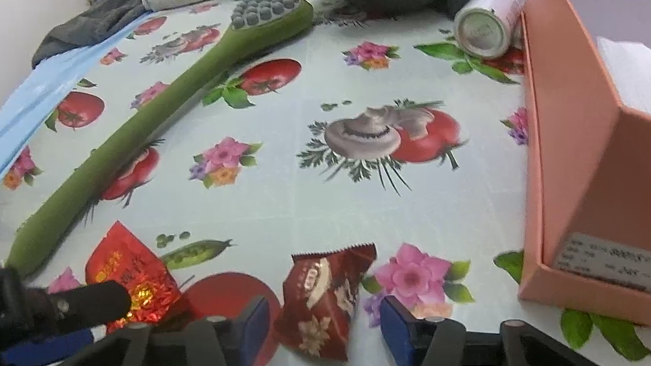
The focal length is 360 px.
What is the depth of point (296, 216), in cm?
23.2
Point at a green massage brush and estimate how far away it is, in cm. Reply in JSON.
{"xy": [268, 18], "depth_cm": 36.2}
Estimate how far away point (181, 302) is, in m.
0.184
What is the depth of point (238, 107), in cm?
32.3
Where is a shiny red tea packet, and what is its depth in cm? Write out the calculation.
Pixel: (322, 282)
Edge pixels: (306, 353), (335, 252)
Span in pixels = sqrt((335 - 306)^2 + (353 - 252)^2) = 105 px
Physical span ≈ 4.4 cm
Distance = focal length * physical span / span in pixels = 360 * 4.4 / 105 = 15.1 cm
